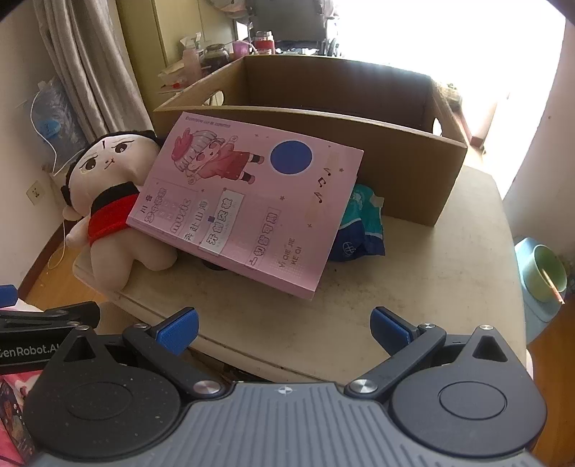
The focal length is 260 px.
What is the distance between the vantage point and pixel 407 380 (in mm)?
56

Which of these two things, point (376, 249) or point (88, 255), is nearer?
point (376, 249)

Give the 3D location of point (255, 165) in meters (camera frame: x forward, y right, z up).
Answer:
(0.235, -0.028, 0.061)

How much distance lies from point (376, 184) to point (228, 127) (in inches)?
6.42

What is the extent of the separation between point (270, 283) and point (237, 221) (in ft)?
0.195

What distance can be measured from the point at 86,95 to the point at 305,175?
1.055 meters

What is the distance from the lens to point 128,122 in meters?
0.955

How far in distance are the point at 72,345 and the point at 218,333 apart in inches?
6.80

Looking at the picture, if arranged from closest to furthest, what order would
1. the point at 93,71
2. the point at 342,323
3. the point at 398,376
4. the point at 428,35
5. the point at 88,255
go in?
the point at 398,376, the point at 342,323, the point at 88,255, the point at 93,71, the point at 428,35

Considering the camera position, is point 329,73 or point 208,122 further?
point 329,73

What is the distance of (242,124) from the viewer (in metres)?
0.252

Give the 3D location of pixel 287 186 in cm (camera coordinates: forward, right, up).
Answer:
(22.8, 0.0, 4.0)

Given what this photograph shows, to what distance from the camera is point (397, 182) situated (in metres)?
0.259

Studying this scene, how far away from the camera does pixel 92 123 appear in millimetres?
819

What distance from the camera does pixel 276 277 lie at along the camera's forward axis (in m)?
0.209

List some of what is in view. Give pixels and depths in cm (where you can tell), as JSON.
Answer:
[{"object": "open cardboard box", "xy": [323, 108]}, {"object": "beige table", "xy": [413, 287], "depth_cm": 24.1}, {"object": "green bowl", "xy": [537, 286]}, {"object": "pink book", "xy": [248, 212], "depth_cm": 22.6}, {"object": "plush doll", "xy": [111, 205], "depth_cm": 24.3}]

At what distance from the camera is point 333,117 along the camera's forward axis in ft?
0.753

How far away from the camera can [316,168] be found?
23.0 centimetres
